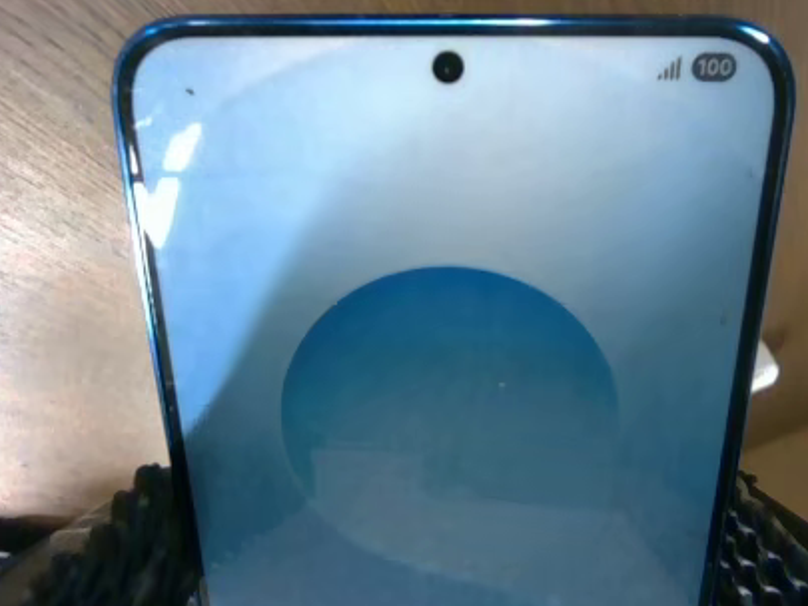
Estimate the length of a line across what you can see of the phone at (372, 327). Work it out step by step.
Physical size ≈ 7.5 cm
Opposite edges: (150, 327), (759, 327)
Apparent size = 759 − 150 = 609 px
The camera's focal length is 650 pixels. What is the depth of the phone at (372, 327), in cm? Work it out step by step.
Depth = focal length × physical size / apparent size = 650 × 7.5 / 609 = 8.0 cm
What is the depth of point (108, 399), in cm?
35.5
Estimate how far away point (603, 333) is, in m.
0.08
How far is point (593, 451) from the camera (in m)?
0.08
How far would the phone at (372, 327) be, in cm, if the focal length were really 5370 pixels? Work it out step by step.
Depth = focal length × physical size / apparent size = 5370 × 7.5 / 609 = 66.1 cm
